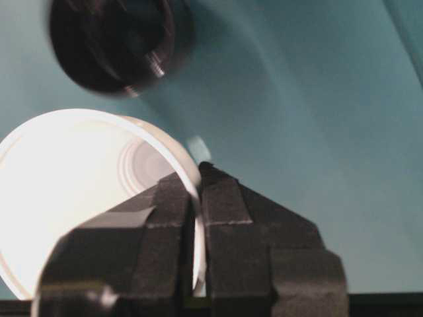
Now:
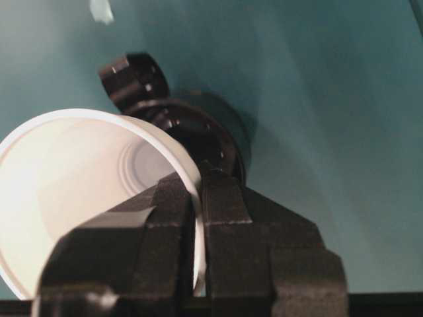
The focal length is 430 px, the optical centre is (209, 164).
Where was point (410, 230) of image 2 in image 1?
[352, 96]
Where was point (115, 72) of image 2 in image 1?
out of view
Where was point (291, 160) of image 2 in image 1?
[237, 39]
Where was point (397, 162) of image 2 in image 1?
[333, 31]
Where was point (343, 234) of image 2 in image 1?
[291, 108]
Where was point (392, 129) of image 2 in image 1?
out of view
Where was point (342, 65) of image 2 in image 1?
out of view
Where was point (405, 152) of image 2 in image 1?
[339, 20]
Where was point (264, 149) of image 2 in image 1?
[212, 32]
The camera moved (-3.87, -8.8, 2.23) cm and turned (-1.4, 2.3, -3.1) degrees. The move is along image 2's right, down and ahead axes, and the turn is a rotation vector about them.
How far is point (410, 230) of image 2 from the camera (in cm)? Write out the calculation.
Match in image 1: (352, 96)
Lens distortion: small
Corrected for the turn = (352, 96) rotated by (1.4, -2.3, 3.1) degrees = (337, 93)
Parallax in y = 93 - 230 = -137 px
Pixels from centre = 93 - 164 = -71 px
Depth = (focal length · move down - pixels from centre · move ahead) / parallax = (430 · (-8.8) - (-71) · 2.23) / (-137) = (-3784 - (-158.33)) / (-137) = -3625.67 / (-137) = 26.5 cm
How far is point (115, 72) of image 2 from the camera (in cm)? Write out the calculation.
Match in image 1: out of view, so can't triangulate
Estimated depth ≈ 20.5 cm
